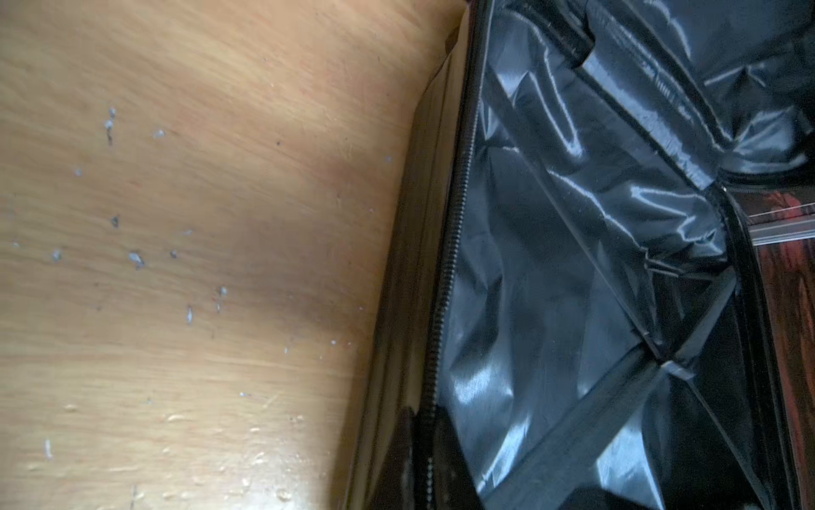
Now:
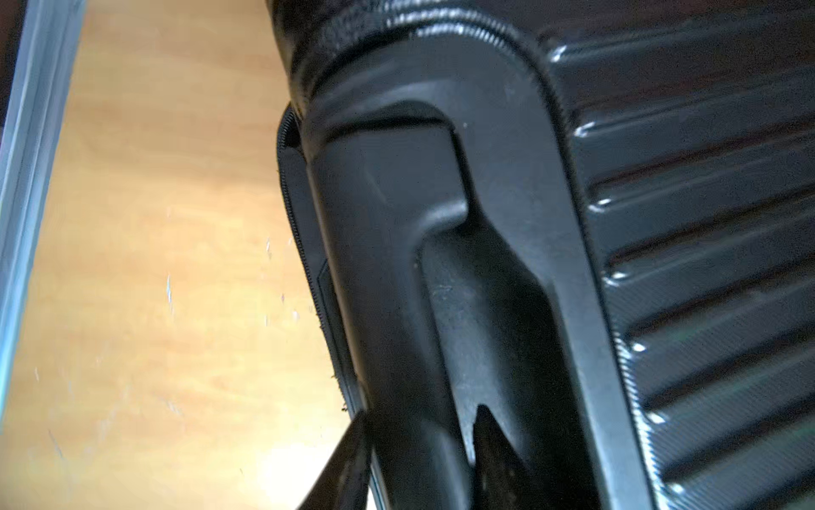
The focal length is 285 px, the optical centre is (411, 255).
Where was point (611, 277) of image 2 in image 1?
moved
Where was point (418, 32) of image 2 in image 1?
moved
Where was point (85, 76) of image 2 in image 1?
out of view
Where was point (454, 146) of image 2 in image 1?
moved
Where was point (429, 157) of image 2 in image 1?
moved
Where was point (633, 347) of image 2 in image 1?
moved
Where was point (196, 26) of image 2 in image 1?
out of view
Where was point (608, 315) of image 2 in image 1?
moved
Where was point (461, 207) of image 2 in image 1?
moved
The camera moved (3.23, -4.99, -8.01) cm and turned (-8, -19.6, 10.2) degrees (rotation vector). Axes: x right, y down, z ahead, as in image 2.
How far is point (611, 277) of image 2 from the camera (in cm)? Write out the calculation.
Match in image 1: it moved, so can't triangulate
Depth by eye ≈ 8.6 cm
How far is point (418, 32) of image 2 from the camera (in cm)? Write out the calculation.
Match in image 1: it moved, so can't triangulate
Depth by eye ≈ 7.0 cm
